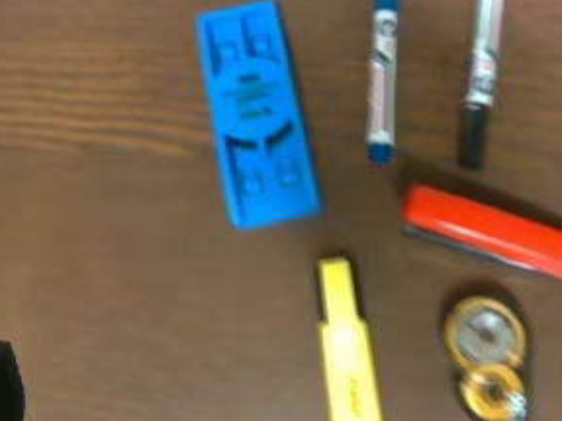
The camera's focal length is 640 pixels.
Can you estimate how wide the blue case actually is? Answer in cm. Number only. Answer: 5.1
the depth at the yellow highlighter? Answer in cm. Number only. Answer: 34.0
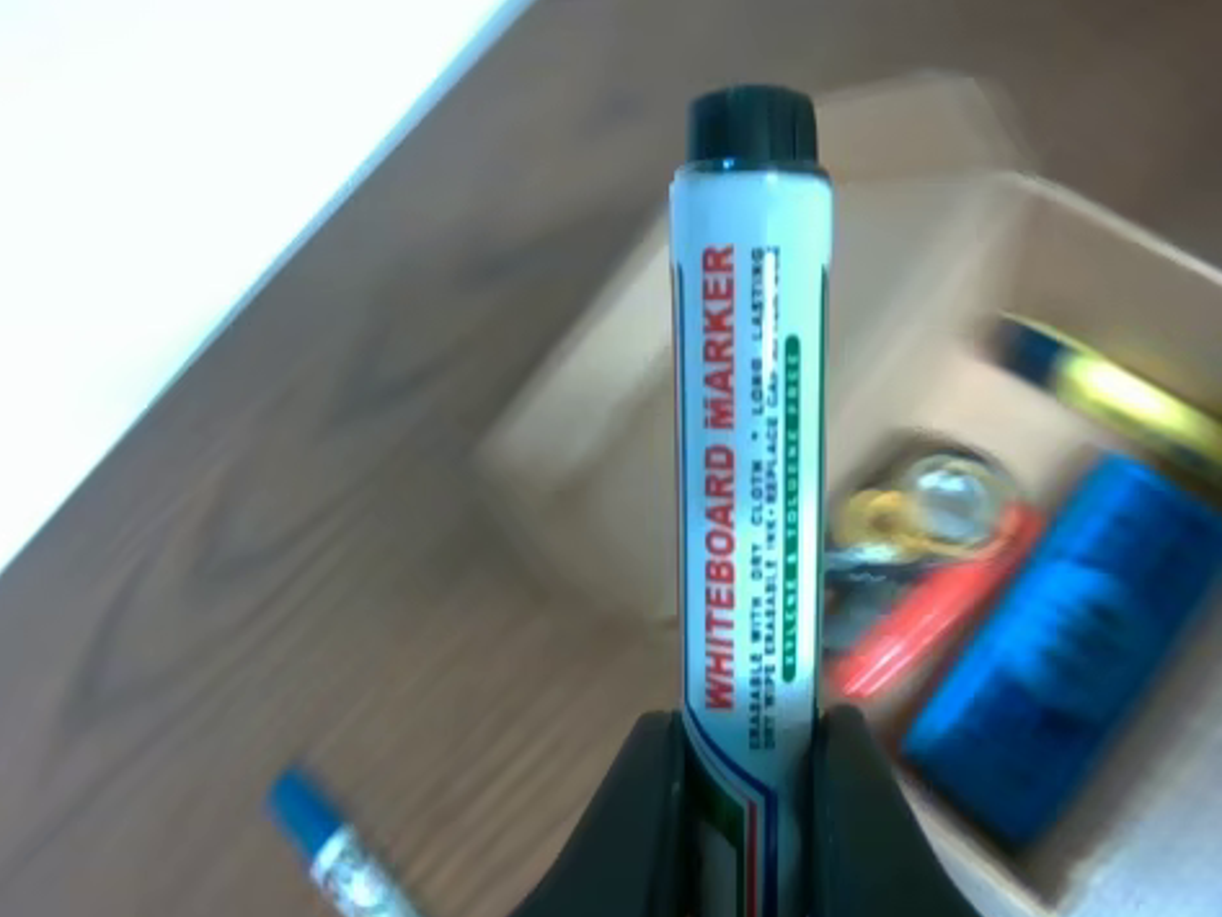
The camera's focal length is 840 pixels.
the depth at the yellow highlighter? Answer in cm. Number only. Answer: 34.1
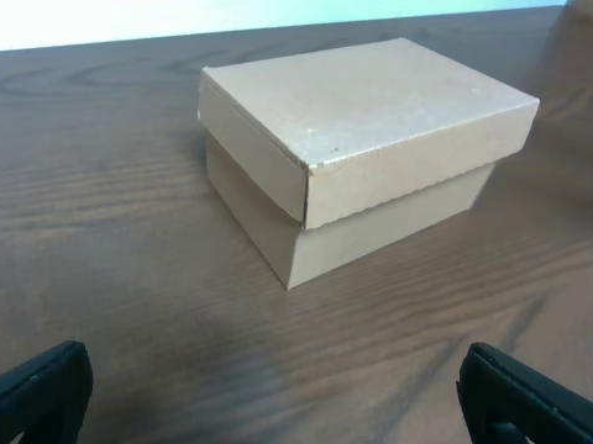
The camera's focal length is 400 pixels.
the depth at the box? Answer in cm. Number only. Answer: 22.6
